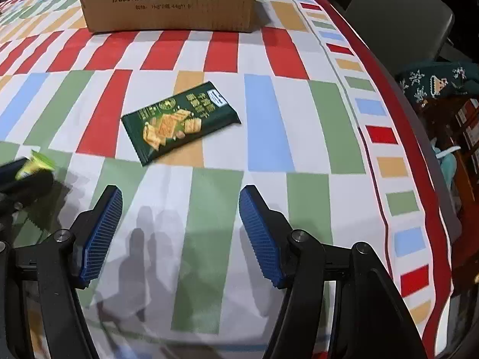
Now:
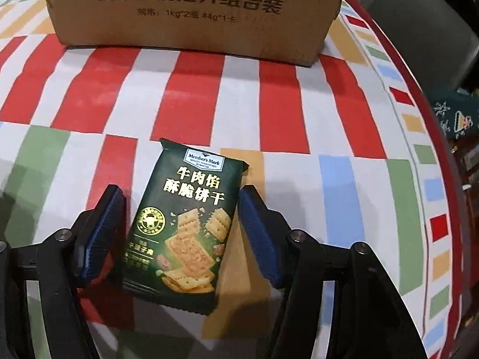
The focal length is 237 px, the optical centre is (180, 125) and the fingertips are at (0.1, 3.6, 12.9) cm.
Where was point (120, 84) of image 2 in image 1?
[126, 48]
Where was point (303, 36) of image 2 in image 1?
[237, 12]
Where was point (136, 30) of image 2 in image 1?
[135, 19]
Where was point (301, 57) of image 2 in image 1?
[240, 26]
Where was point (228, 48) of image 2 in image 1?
[190, 25]
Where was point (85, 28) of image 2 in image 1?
[106, 19]
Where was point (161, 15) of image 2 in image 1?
[149, 8]
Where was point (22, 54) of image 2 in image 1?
[62, 40]
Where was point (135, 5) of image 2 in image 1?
[134, 4]
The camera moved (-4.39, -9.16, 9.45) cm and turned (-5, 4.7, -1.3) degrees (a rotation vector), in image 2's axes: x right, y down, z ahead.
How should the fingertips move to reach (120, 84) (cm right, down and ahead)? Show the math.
Match in image 1: (126, 48)
Lens distortion: too large to triangulate
Depth ~ 16.9 cm
Right of the camera = (x - centre x) * depth / focal length = (120 - 180) * 16.9 / 237 = -4.3 cm
Down from the camera = (y - centre y) * depth / focal length = (84 - 125) * 16.9 / 237 = -2.9 cm
Offset = (right, down, depth) - fingertips = (-4.3, -2.9, 16.9) - (0.1, 3.6, 12.9) = (-4.4, -6.5, 4.0) cm
Is that point where the fingertips would close? no
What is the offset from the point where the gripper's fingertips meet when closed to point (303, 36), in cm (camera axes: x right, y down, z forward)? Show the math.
Match in image 1: (237, 12)
Lens distortion: too large to triangulate
Depth ~ 15.6 cm
Right of the camera ~ 9.5 cm
Down from the camera ~ -6.9 cm
Offset = (right, down, depth) - fingertips = (9.5, -6.9, 15.6) - (0.1, 3.6, 12.9) = (9.4, -10.5, 2.7) cm
Is that point where the fingertips would close? no
